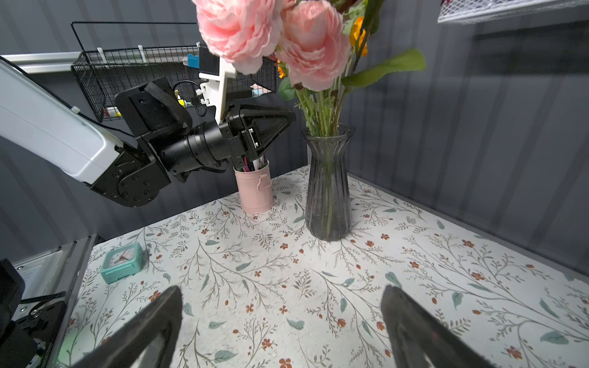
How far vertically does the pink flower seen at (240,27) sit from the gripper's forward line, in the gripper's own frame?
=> 4.6 inches up
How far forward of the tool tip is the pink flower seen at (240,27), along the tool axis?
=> 5.5 inches
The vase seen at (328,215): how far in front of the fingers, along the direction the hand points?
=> 10.9 inches
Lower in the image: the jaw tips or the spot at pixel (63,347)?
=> the spot at pixel (63,347)
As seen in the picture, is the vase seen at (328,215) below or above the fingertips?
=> above
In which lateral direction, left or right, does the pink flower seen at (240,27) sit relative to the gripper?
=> left
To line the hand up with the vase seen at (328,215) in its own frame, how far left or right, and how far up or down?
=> 3.2 inches to the right, 6.0 inches down
